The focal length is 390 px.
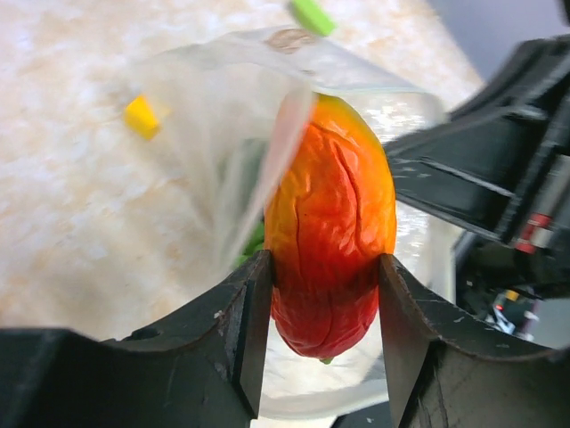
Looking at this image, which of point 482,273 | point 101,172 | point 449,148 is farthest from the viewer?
point 482,273

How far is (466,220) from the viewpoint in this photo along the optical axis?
0.616ft

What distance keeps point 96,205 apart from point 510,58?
30.2 centimetres

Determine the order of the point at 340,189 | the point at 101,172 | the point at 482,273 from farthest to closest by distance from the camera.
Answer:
the point at 482,273, the point at 101,172, the point at 340,189

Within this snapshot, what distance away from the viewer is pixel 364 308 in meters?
0.146

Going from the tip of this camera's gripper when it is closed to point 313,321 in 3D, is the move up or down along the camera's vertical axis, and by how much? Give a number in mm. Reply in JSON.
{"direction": "down", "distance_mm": 21}

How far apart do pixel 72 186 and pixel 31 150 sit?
38mm

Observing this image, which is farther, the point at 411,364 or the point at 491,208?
the point at 491,208

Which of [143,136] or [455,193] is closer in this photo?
[455,193]

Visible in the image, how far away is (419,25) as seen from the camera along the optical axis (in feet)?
1.761

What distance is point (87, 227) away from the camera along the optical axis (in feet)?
1.006

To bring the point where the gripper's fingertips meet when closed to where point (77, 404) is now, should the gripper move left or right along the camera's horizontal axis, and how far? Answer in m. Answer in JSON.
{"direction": "left", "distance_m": 0.036}

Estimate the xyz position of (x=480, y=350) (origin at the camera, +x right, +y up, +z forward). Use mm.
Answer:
(31, -22, 58)

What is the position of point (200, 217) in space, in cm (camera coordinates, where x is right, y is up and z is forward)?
(-7.2, -0.3, 34.3)

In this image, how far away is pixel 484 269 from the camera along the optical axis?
1.430 feet

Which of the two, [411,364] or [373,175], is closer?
[411,364]

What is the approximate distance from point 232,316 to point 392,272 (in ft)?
0.175

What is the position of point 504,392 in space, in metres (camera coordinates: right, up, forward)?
(0.028, -0.023, 0.046)

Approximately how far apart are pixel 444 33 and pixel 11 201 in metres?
0.577

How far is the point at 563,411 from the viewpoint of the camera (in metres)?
0.035

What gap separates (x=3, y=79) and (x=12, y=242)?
0.125 m

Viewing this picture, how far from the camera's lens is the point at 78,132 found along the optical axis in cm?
32.1

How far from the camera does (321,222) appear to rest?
0.134 meters

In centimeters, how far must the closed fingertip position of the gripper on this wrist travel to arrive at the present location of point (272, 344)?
21.6

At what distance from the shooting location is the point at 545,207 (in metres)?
0.170

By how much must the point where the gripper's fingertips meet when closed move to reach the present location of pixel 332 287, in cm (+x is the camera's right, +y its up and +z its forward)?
(0.2, -0.7, -1.0)

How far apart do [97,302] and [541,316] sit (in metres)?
0.529
